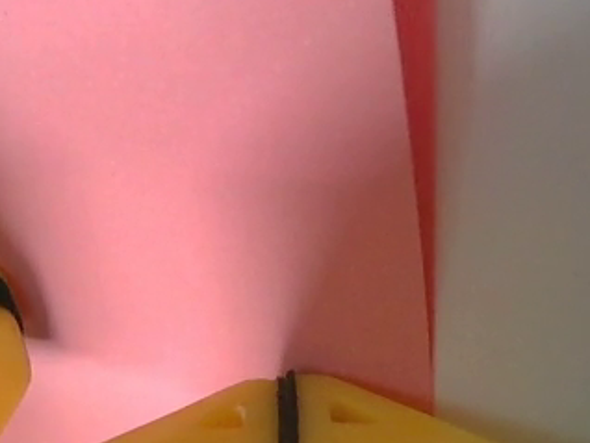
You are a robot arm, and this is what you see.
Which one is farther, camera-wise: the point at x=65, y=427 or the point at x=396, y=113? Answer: The point at x=65, y=427
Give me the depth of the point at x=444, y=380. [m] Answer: About 0.084 m
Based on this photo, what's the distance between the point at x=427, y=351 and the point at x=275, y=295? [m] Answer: About 0.020 m
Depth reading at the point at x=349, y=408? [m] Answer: About 0.083 m
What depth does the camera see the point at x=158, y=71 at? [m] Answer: About 0.089 m
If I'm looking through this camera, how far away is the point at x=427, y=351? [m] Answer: About 0.083 m
